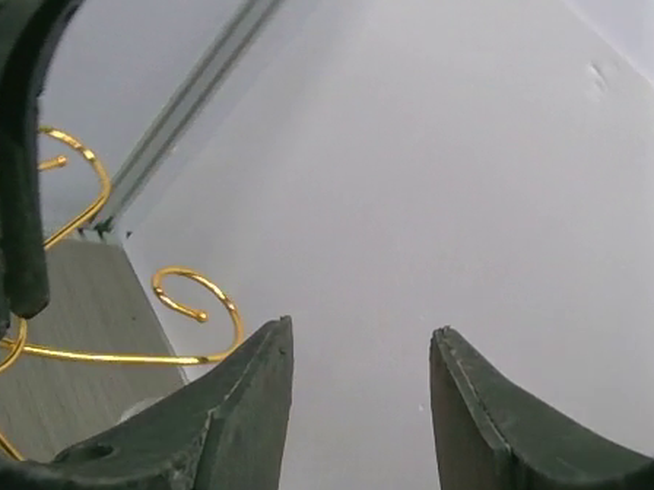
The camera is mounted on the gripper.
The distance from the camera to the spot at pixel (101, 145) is 0.83m.
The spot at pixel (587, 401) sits 0.52m from the camera.
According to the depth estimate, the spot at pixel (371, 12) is 0.69m from the camera.
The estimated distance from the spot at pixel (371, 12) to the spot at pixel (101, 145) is 0.39m.
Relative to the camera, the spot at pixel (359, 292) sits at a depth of 0.67m.
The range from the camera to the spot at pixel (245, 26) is 0.78m.
